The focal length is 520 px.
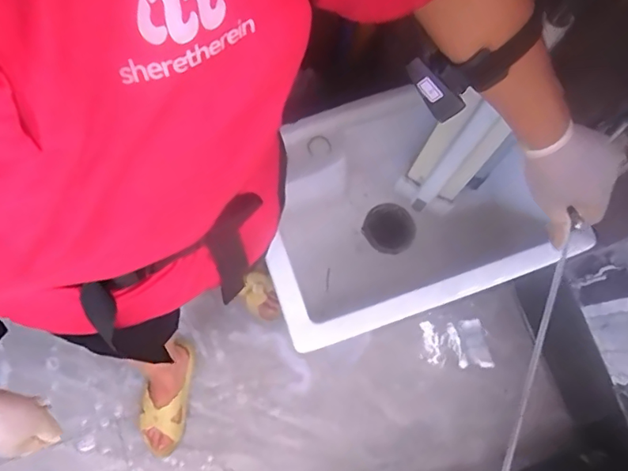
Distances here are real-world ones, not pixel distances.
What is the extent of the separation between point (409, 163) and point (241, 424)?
0.684 metres

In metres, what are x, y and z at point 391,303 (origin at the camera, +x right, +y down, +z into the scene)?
(0.129, 0.114, 0.873)

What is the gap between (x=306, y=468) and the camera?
1162 mm

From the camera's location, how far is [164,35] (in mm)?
223

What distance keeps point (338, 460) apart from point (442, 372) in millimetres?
305

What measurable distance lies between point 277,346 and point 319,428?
206 mm

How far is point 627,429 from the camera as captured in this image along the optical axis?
996 mm

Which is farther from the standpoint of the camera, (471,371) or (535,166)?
(471,371)

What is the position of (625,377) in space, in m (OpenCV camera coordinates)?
(0.599, 0.273, 1.009)

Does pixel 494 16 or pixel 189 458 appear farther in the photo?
pixel 189 458

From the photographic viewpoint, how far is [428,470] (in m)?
1.138

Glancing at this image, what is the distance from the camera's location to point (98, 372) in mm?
1183

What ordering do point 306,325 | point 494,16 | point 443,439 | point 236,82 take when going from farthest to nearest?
point 443,439, point 306,325, point 494,16, point 236,82

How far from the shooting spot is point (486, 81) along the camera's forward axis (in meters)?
0.452

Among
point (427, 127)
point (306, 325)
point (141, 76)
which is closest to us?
point (141, 76)

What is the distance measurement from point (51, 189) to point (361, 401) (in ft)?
3.420

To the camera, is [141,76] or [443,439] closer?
[141,76]

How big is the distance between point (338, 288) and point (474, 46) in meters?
0.702

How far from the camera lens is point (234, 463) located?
1.156 m

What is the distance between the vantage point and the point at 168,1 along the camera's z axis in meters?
0.214

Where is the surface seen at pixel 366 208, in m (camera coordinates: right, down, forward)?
(0.108, -0.056, 1.080)

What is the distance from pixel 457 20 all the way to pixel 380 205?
0.677m

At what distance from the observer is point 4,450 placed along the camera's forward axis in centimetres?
53.6
